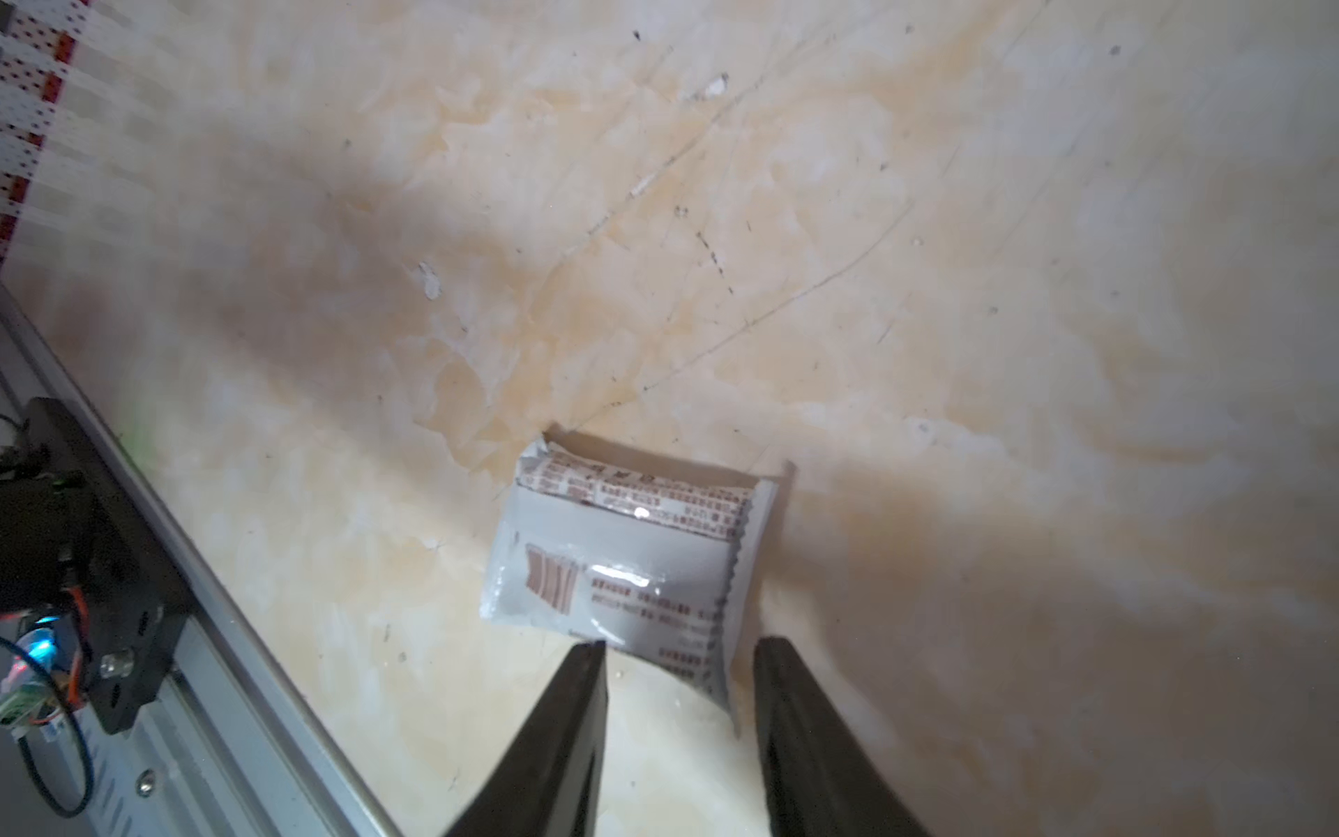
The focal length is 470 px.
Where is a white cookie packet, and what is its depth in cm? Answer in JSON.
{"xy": [625, 553], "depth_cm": 11.6}
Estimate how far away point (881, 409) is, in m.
0.114
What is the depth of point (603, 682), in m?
0.098
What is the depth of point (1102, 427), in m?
0.099
